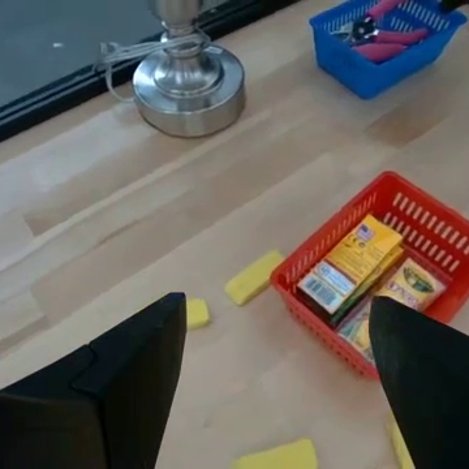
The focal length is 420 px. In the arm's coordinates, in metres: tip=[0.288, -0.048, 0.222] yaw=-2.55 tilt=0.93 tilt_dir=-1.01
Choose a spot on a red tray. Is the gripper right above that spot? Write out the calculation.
Red tray: at (448, 245)
Going straight down, the gripper lands at: (240, 444)
Error right in the picture ~ 0.179 m
Error up in the picture ~ 0.150 m
Picture right, in the arm's axes = (cos(yaw), sin(yaw)) = (cos(-2.55), sin(-2.55)) = (-0.830, -0.558)
Picture up, in the arm's axes = (-sin(yaw), cos(yaw)) = (0.558, -0.830)
Move = error right * picture right + error up * picture up = 0.179 * (-0.830, -0.558) + 0.150 * (0.558, -0.830) = (-0.065, -0.224) m
Goal = tip + move = (0.288, -0.048) + (-0.065, -0.224) = (0.223, -0.272) m
Length of the move = sqrt((-0.065)**2 + (-0.224)**2) = 0.233 m
Lined up (within 0.02 m)? 0.233 >= 0.02, so no
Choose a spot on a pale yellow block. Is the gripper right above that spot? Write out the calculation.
Pale yellow block: at (197, 305)
Going straight down, the gripper lands at: (240, 444)
Error right in the picture ~ -0.036 m
Error up in the picture ~ 0.106 m
Picture right, in the arm's axes = (cos(yaw), sin(yaw)) = (cos(-2.55), sin(-2.55)) = (-0.830, -0.558)
Picture up, in the arm's axes = (-sin(yaw), cos(yaw)) = (0.558, -0.830)
Move = error right * picture right + error up * picture up = -0.036 * (-0.830, -0.558) + 0.106 * (0.558, -0.830) = (0.089, -0.068) m
Goal = tip + move = (0.288, -0.048) + (0.089, -0.068) = (0.377, -0.116) m
Length of the move = sqrt(0.089**2 + (-0.068)**2) = 0.112 m
Lined up (within 0.02 m)? 0.112 >= 0.02, so no
